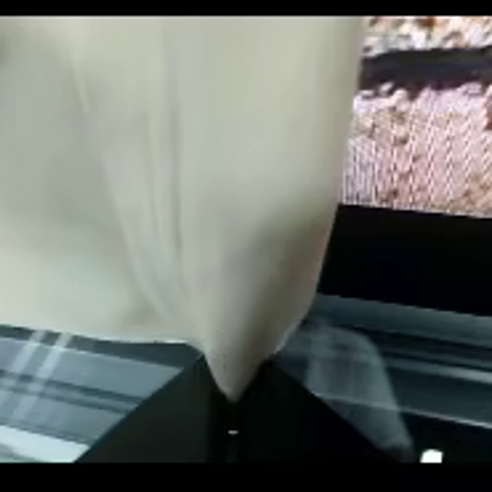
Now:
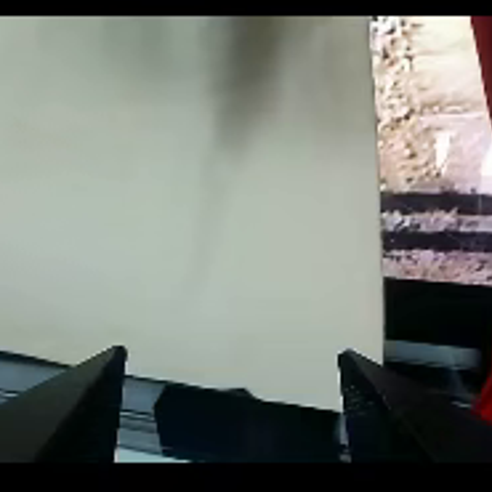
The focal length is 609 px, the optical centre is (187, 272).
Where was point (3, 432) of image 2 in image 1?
on the gripper
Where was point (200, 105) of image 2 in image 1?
out of view
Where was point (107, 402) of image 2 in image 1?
on the gripper
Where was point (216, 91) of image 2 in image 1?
out of view
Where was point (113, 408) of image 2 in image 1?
on the gripper
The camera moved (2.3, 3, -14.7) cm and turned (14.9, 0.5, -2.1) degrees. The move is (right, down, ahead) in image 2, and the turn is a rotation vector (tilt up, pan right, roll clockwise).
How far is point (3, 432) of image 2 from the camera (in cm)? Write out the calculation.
Match in image 1: it moves with the camera, so can't triangulate
Depth ≈ 11.0 cm
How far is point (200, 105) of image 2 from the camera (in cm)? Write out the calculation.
Match in image 1: out of view, so can't triangulate
Depth ≈ 24.3 cm
